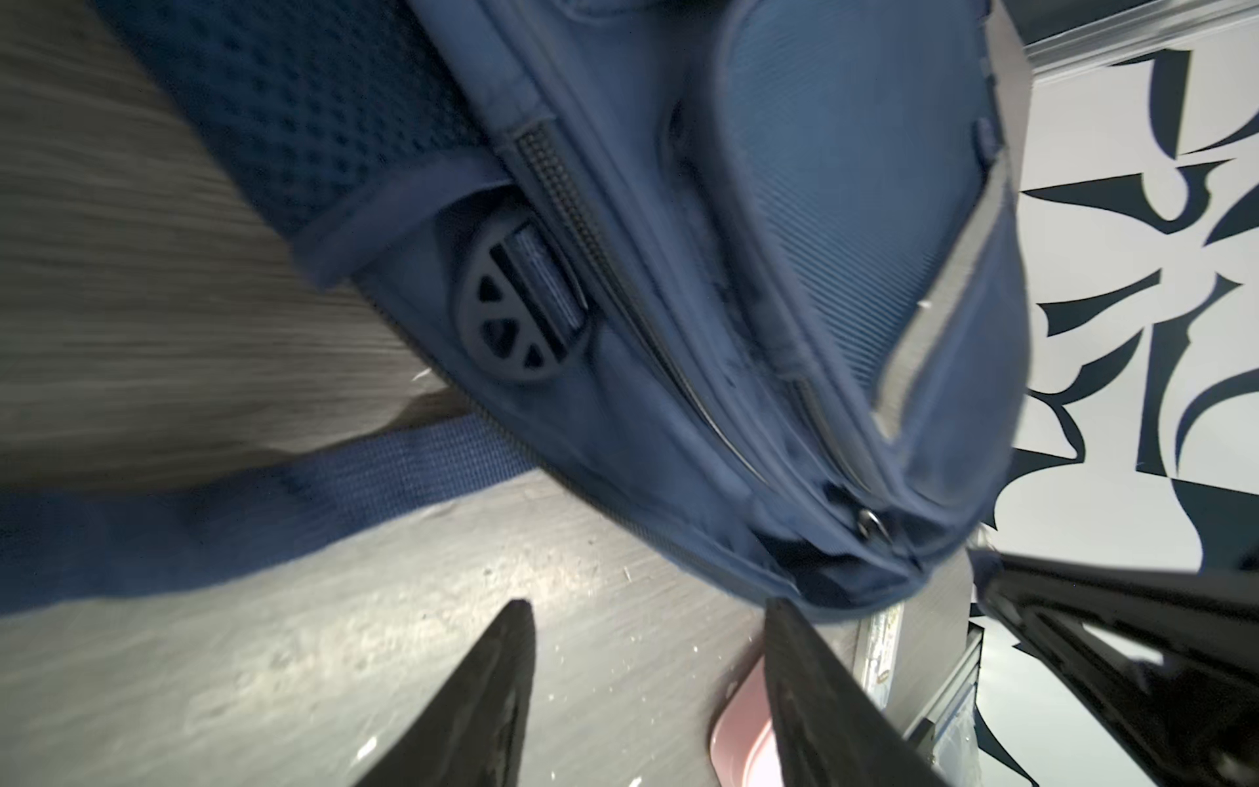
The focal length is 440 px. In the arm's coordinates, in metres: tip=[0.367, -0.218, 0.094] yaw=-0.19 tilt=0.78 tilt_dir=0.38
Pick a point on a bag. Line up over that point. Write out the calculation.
Bag: at (697, 260)
Where the gripper would land: (493, 519)
Error right in the image ≈ 0.019 m
Error up in the image ≈ 0.075 m
Image right, in the arm's axes = (cos(yaw), sin(yaw)) = (cos(-0.19), sin(-0.19)) = (0.982, -0.189)
Image up, in the arm's axes = (-sin(yaw), cos(yaw)) = (0.189, 0.982)
Move = error right × image right + error up × image up = 0.019 × (0.982, -0.189) + 0.075 × (0.189, 0.982) = (0.033, 0.070) m
New position = tip + move = (0.367, -0.218) + (0.033, 0.070) = (0.400, -0.148) m
Distance to move = √(0.033² + 0.070²) = 0.077 m
Already lined up (within 0.02 m)? 0.077 ≥ 0.02, so no
